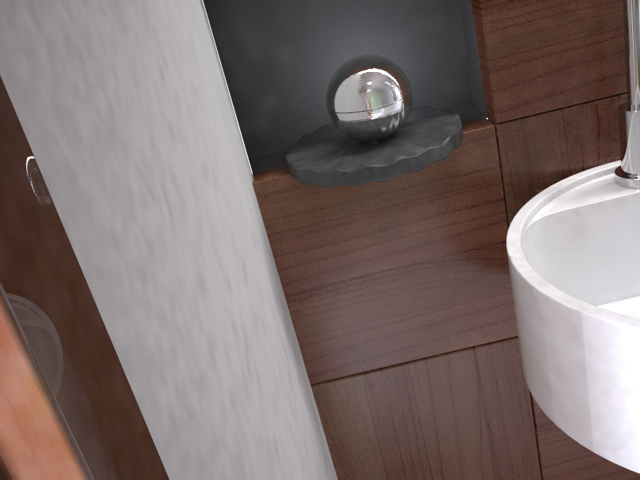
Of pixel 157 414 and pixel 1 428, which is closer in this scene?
pixel 1 428

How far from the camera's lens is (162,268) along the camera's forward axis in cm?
37

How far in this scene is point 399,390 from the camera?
1.03 metres

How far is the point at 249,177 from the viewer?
87cm

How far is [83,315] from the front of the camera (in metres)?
0.24

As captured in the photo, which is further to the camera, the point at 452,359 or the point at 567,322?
the point at 452,359

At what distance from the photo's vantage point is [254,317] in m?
0.64

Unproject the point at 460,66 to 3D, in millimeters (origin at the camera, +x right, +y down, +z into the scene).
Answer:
(192, -238, 955)

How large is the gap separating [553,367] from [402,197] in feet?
0.98

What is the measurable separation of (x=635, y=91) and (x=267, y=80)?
0.46m

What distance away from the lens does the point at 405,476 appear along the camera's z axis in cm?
109

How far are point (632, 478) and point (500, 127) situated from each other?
646 millimetres

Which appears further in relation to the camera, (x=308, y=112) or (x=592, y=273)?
(x=308, y=112)

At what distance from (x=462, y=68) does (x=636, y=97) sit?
0.24m

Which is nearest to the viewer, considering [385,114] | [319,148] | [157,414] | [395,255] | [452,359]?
[157,414]

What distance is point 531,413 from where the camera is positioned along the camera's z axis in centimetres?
106

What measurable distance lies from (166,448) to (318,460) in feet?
2.03

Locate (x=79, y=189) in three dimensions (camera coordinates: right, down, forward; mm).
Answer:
(-94, -20, 274)

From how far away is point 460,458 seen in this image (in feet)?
3.57

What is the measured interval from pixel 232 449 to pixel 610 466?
2.91 ft

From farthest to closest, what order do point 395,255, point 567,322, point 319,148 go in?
point 395,255 → point 319,148 → point 567,322

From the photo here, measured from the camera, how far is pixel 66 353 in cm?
22

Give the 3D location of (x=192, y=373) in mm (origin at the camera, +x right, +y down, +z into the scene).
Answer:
(-68, 71, 377)
